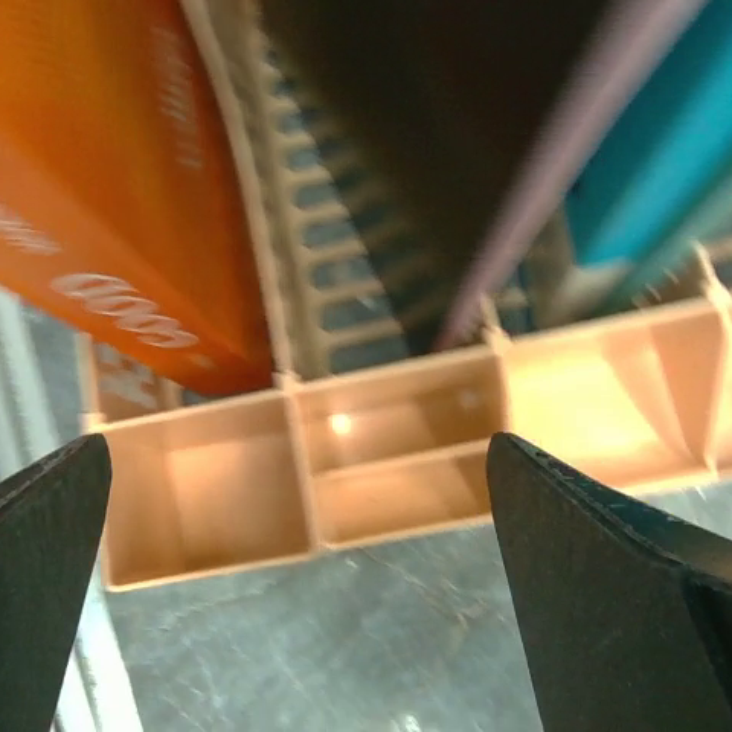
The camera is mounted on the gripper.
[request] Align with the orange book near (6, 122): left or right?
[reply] Left.
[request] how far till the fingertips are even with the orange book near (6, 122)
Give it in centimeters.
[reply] 2.9cm.
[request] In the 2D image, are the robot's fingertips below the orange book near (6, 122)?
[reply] Yes.
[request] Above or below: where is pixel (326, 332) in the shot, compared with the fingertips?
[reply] Above.
